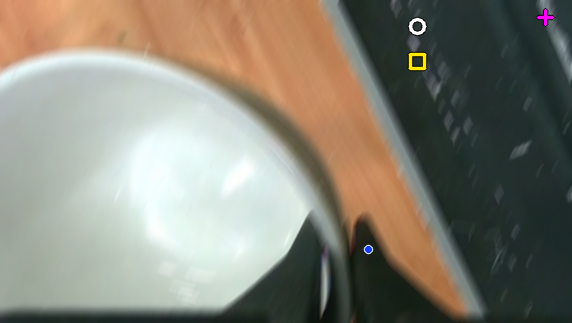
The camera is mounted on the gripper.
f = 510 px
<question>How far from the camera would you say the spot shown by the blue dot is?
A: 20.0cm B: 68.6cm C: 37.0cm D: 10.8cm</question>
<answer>D: 10.8cm</answer>
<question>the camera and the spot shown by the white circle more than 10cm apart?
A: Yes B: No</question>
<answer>A: Yes</answer>
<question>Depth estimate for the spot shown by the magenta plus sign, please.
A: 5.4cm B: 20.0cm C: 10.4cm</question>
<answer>B: 20.0cm</answer>
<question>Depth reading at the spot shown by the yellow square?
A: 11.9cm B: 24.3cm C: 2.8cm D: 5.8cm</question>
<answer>B: 24.3cm</answer>
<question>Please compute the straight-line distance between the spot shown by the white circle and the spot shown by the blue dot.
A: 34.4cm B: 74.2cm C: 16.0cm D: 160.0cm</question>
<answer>C: 16.0cm</answer>
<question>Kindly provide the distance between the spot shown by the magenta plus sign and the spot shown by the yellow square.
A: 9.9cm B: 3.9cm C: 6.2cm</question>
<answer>C: 6.2cm</answer>
